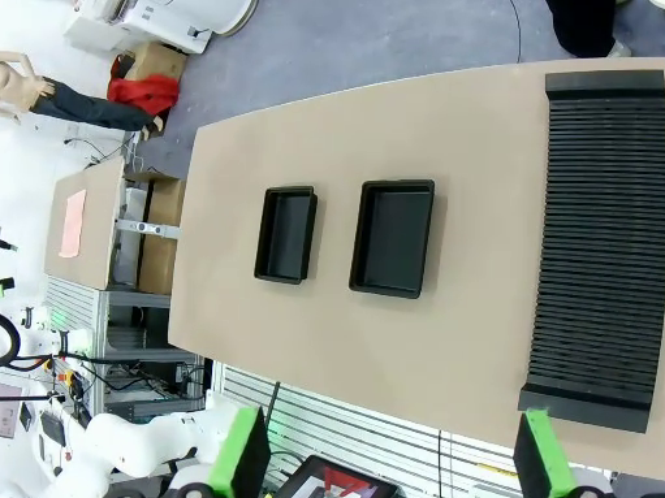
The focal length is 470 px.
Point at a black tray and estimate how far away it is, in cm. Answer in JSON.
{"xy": [394, 207], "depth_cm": 78.7}
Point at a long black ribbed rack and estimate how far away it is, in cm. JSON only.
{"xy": [603, 277], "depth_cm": 57.0}
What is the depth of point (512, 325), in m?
0.663
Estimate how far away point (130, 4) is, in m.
2.382
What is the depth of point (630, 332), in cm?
54.5
